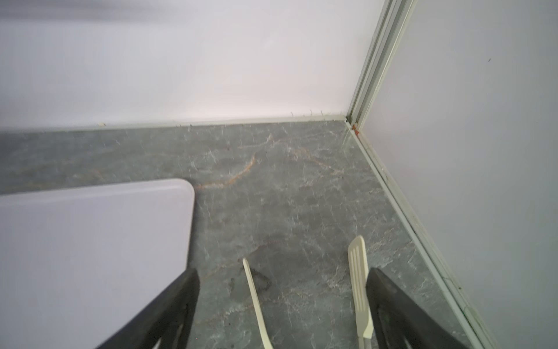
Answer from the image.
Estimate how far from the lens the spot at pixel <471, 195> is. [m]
It's 0.250 metres away.
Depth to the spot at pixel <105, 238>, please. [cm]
It's 24.9 centimetres away.
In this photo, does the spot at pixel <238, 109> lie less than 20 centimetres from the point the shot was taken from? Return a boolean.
false
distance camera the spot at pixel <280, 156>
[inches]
It's about 14.6 inches away.
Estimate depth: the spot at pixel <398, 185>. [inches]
14.3 inches from the camera.
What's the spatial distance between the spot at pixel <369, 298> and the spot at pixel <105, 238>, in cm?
Straight line: 31.2 centimetres.
